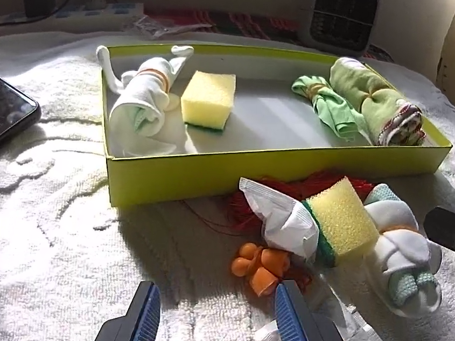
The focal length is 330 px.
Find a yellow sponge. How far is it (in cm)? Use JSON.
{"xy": [209, 100], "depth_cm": 20.8}
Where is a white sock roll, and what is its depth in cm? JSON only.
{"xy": [144, 97], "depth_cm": 18.8}
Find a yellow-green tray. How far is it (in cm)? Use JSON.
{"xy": [271, 172], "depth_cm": 18.9}
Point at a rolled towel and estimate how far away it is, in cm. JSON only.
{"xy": [384, 108], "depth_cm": 24.1}
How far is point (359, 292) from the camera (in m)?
0.169
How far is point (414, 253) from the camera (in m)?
0.151
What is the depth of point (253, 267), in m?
0.157
